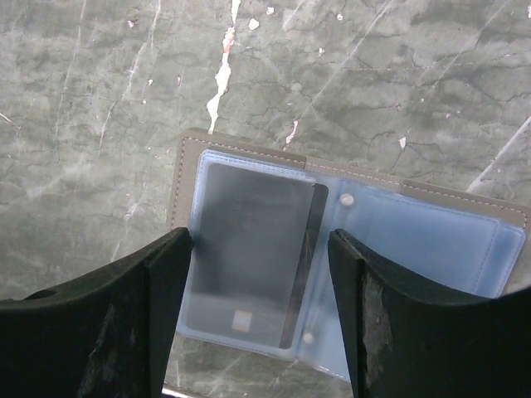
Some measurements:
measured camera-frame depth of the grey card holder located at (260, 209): 15.2 cm.
